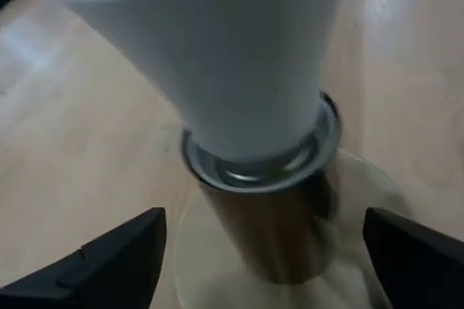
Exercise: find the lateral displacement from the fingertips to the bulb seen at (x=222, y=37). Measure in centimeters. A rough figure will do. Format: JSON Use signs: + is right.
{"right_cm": -1}
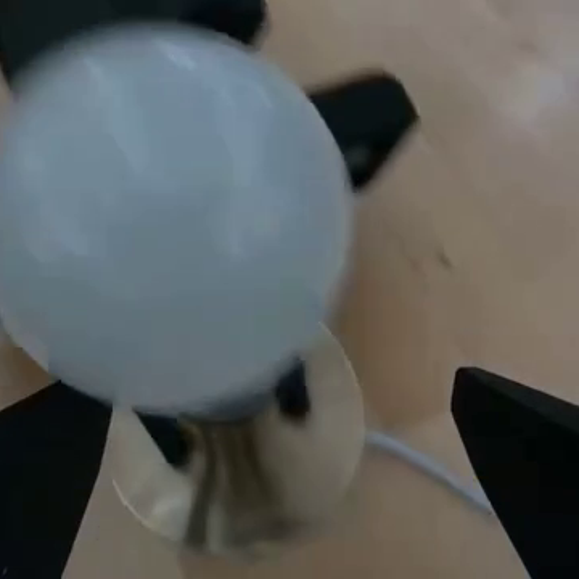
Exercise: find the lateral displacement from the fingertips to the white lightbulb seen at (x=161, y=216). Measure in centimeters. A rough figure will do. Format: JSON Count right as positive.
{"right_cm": -2}
